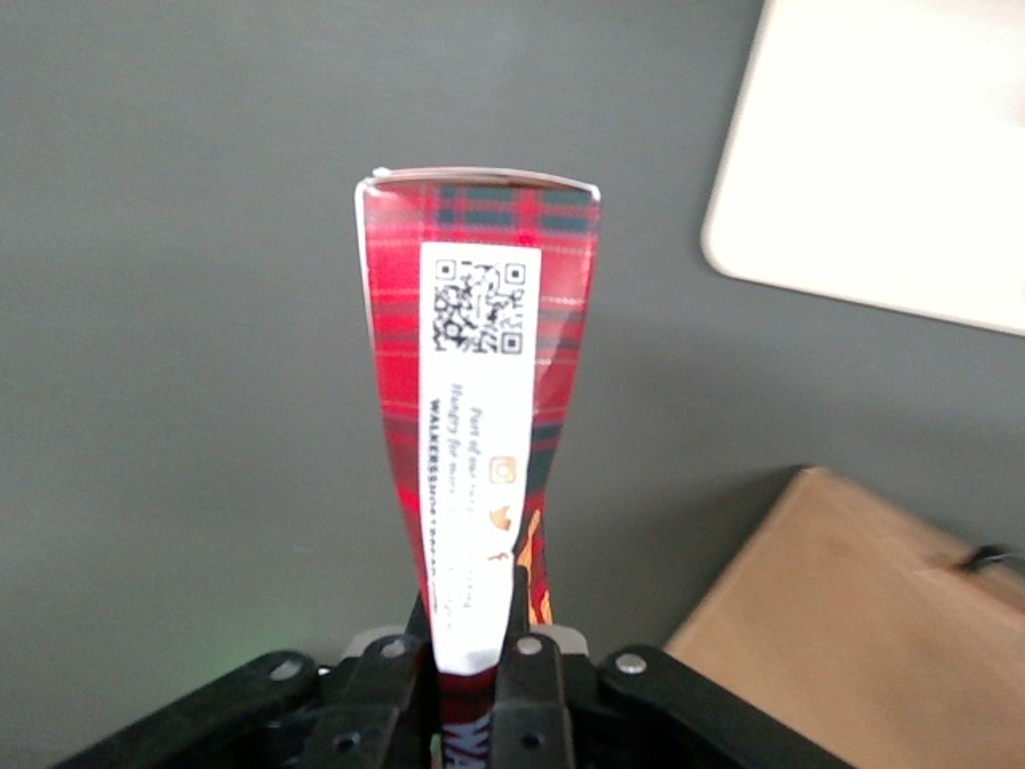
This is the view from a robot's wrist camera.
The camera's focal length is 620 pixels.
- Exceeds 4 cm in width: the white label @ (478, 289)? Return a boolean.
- False
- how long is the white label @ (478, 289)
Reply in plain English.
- Measured end to end, the white label @ (478, 289) is approximately 7.7 cm.
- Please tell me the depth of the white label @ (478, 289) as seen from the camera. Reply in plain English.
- Relative to the camera, the white label @ (478, 289) sits at a depth of 10.4 cm.
